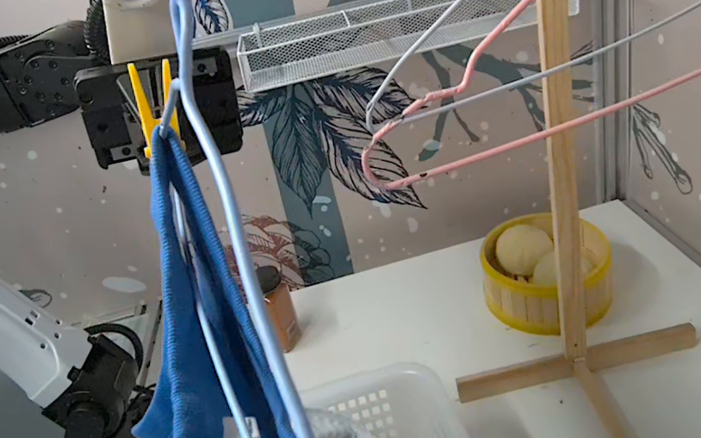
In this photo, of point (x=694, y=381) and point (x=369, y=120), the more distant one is point (x=369, y=120).
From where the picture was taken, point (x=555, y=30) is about 0.502m away.
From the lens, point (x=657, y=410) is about 0.606m away.
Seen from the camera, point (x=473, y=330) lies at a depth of 0.760m.
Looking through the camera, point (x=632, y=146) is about 0.926m away.
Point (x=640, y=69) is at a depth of 0.857m.
